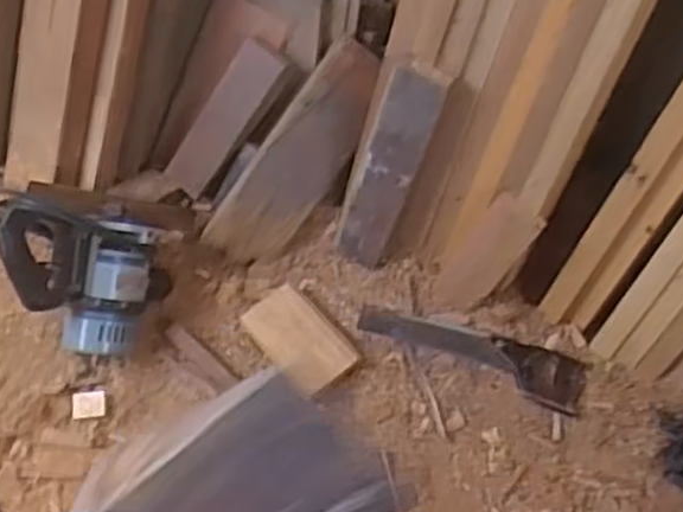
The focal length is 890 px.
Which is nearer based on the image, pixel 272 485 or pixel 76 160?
pixel 272 485

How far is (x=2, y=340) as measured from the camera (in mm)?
1313

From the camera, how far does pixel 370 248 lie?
55.10 inches

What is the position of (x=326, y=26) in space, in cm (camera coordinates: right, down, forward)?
(-2.2, -34.7, 135.2)

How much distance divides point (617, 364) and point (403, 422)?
336mm

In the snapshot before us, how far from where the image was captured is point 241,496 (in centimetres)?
31.0

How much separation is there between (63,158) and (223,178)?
248mm

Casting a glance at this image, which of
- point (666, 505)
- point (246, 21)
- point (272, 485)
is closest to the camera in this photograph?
point (272, 485)

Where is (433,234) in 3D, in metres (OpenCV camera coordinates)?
(0.143, -0.034, 1.391)

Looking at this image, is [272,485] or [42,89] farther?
[42,89]

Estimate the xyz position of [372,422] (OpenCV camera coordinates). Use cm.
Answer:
(4.7, 24.8, 133.0)

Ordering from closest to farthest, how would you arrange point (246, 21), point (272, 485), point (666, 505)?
1. point (272, 485)
2. point (666, 505)
3. point (246, 21)

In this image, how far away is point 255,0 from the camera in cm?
135.3

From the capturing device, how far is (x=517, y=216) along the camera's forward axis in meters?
1.256

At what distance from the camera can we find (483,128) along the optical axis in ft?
4.016

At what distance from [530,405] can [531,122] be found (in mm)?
433

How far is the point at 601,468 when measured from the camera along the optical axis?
129.0 cm

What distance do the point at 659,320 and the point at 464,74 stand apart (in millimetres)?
449

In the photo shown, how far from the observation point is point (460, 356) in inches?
54.31

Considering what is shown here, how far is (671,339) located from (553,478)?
26.5cm

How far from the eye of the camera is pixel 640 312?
1.279m

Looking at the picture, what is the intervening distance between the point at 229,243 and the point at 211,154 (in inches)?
6.48

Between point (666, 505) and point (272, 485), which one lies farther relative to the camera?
point (666, 505)
